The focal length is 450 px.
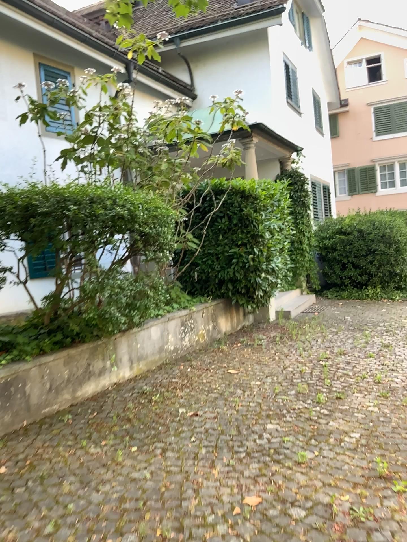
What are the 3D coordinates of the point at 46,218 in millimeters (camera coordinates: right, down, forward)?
(-1275, -385, 3707)

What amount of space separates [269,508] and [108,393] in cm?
234

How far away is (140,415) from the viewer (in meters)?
3.72

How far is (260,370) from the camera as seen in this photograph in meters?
4.89

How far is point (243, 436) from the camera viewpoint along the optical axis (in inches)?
128

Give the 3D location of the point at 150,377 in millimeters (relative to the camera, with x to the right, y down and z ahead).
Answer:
(-549, 1181, 4781)

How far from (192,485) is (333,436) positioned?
116 cm

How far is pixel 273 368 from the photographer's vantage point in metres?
4.94

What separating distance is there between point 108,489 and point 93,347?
2006 mm

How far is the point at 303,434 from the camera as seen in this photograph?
3.25 metres

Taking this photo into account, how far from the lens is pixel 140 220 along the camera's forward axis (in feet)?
13.6

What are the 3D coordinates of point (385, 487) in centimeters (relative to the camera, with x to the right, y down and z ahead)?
(101, 122, 249)

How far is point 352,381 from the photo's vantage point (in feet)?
14.5

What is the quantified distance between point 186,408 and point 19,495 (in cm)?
160

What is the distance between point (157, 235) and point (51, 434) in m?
2.01

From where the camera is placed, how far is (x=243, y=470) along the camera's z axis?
8.97 ft

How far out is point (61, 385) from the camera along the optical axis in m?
4.03
